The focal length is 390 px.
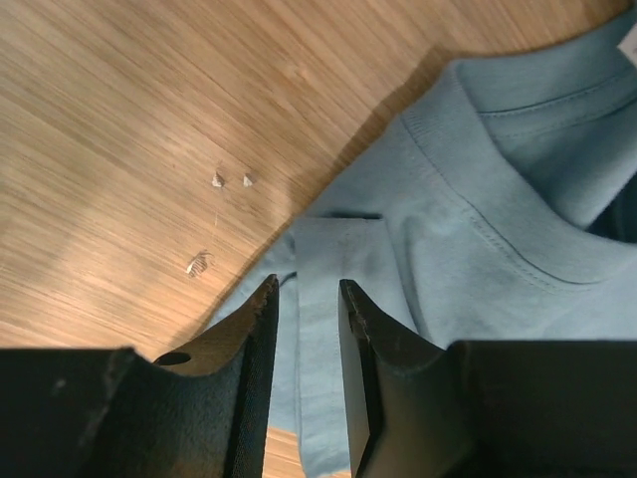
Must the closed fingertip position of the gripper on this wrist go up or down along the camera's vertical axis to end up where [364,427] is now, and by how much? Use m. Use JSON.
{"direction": "down", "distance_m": 0.019}

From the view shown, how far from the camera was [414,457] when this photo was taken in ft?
0.175

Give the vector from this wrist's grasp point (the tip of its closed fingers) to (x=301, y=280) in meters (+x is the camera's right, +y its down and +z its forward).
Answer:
(-0.005, -0.002, 0.018)

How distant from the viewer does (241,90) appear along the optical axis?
0.124 meters

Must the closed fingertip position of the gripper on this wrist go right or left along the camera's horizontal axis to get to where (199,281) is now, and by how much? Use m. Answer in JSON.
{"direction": "left", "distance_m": 0.049}

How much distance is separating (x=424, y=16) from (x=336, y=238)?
8.3cm

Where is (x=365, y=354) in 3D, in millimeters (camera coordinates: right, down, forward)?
(10, 23, 81)

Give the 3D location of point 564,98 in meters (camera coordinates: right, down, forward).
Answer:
(0.082, -0.048, 0.129)

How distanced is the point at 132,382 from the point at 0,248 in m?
0.158

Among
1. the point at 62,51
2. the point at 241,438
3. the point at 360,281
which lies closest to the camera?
the point at 241,438

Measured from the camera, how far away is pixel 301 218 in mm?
153

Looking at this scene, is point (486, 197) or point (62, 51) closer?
point (62, 51)

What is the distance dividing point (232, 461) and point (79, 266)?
0.125 meters

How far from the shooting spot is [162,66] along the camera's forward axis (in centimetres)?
11.8

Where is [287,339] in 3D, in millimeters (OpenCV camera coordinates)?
(-16, 47, 189)

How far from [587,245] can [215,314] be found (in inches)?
6.10

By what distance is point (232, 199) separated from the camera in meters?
0.148

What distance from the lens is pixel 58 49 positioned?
112 mm

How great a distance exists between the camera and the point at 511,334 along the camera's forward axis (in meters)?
0.179

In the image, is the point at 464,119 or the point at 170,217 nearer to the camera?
the point at 464,119

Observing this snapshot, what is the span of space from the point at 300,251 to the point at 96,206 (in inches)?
3.09

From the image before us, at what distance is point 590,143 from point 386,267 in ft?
0.276

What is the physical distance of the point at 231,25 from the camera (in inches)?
4.46

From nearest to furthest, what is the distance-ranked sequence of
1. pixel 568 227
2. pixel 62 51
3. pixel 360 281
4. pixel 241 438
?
pixel 241 438 < pixel 62 51 < pixel 568 227 < pixel 360 281

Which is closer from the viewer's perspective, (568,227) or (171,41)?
(171,41)

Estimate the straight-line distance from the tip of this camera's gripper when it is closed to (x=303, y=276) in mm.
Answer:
18

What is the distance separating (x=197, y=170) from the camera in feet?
0.457
